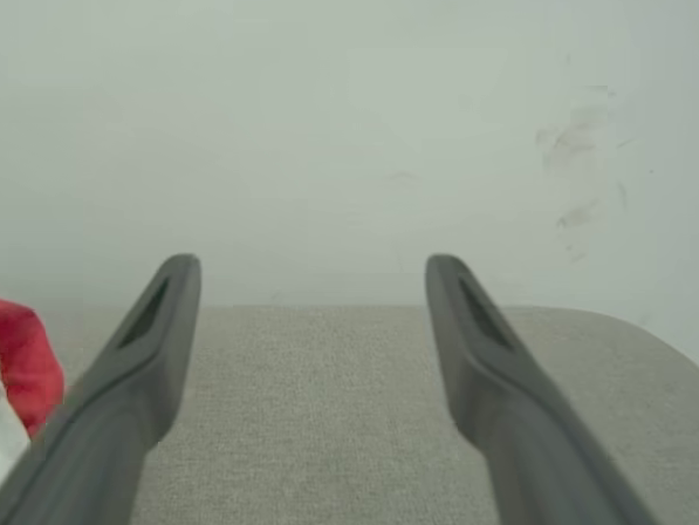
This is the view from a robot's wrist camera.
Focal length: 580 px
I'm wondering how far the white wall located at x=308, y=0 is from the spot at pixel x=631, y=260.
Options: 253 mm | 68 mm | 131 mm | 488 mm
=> 488 mm
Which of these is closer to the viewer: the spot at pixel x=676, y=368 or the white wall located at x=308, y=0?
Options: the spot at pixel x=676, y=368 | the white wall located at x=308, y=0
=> the spot at pixel x=676, y=368
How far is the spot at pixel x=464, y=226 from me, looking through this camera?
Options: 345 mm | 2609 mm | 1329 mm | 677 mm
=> 677 mm
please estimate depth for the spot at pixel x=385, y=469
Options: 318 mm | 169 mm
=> 318 mm
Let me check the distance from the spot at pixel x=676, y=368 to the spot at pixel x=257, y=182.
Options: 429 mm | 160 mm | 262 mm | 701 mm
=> 429 mm
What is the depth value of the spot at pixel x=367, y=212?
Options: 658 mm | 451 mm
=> 658 mm
